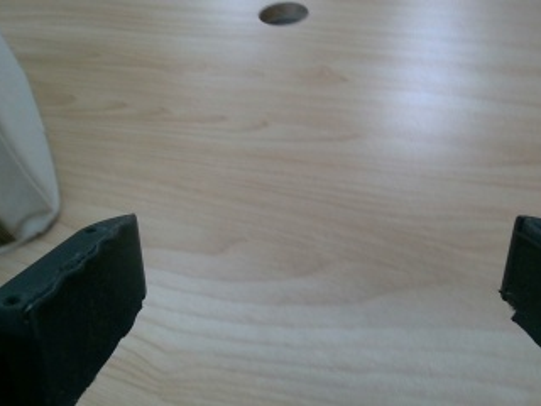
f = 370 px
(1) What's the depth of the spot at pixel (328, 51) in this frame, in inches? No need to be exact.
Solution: 12
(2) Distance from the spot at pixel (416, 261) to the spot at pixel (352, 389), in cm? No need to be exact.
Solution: 7
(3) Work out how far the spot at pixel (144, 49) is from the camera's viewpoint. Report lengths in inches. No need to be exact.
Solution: 14
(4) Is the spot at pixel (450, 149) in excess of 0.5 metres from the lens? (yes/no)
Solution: No
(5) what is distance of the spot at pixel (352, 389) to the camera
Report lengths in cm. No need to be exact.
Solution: 15
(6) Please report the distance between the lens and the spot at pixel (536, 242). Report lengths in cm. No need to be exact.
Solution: 7
